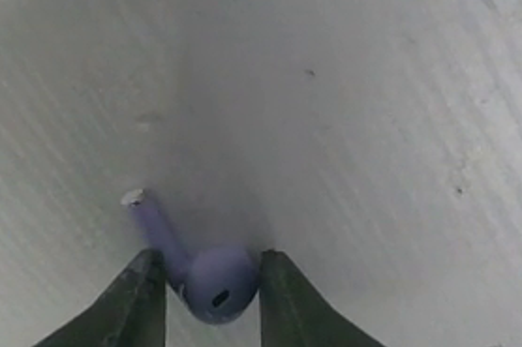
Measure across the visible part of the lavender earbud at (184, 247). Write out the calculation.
Actual size ≈ 3.3 cm
Edge pixels: (131, 194), (245, 308)
Apparent size = √((245 - 131)² + (308 - 194)²) = 161 px
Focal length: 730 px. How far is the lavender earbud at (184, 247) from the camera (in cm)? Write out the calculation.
Distance = focal length · actual size / apparent size = 730 · 3.3 / 161 = 15.0 cm
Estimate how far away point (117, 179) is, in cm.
14.9
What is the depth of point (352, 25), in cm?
13.0
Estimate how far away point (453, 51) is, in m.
0.129
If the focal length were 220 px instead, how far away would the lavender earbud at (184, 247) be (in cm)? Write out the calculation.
Distance = focal length · actual size / apparent size = 220 · 3.3 / 161 = 4.5 cm
